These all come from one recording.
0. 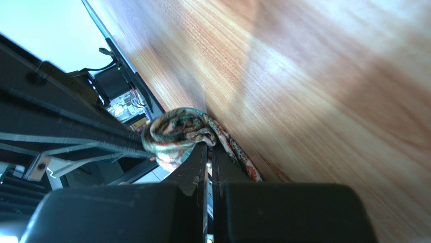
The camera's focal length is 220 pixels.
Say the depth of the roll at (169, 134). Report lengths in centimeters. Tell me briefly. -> I'd estimate 13.5 centimeters.
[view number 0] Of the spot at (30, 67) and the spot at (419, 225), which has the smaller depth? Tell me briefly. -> That's the spot at (419, 225).
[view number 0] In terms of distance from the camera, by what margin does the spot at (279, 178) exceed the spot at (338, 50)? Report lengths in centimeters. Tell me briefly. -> by 5.9 centimeters
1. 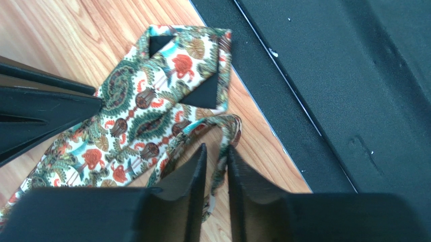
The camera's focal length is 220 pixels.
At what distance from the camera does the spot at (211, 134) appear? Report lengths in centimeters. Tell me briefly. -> The spot at (211, 134) sits about 16.2 centimeters away.
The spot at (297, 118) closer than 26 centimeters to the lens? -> Yes
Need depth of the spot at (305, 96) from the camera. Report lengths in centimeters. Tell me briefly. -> Close to 14.8 centimeters.
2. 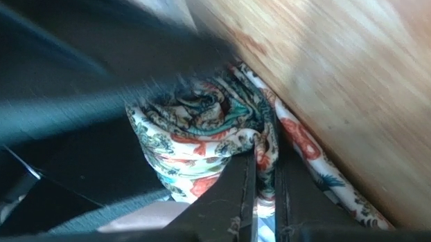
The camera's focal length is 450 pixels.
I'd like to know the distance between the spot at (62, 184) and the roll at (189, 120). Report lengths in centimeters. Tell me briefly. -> Roughly 8.2 centimeters in a straight line.
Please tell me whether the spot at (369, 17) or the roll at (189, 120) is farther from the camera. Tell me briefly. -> Farther: the roll at (189, 120)
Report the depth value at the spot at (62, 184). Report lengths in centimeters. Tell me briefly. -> Roughly 19.3 centimeters from the viewpoint.
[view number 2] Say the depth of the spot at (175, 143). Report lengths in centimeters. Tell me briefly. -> Around 13.5 centimeters.
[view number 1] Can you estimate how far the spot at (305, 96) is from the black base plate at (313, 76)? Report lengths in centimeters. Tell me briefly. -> About 1.4 centimeters apart.
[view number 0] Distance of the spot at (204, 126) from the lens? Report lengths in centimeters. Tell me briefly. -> It's 13.9 centimeters away.
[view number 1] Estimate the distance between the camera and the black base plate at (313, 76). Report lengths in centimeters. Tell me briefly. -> 14.4 centimeters from the camera.
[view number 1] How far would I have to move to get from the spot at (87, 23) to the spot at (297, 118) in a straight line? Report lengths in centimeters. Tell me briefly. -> I get 17.2 centimeters.
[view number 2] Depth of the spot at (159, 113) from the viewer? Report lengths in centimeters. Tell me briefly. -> Maybe 14.1 centimeters.
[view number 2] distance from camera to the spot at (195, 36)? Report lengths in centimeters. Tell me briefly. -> Approximately 13.2 centimeters.
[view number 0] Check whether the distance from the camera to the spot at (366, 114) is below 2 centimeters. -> No
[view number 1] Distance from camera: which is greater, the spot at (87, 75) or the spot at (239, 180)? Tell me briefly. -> That's the spot at (87, 75).
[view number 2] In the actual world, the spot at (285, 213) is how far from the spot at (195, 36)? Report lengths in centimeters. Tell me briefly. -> Close to 6.3 centimeters.
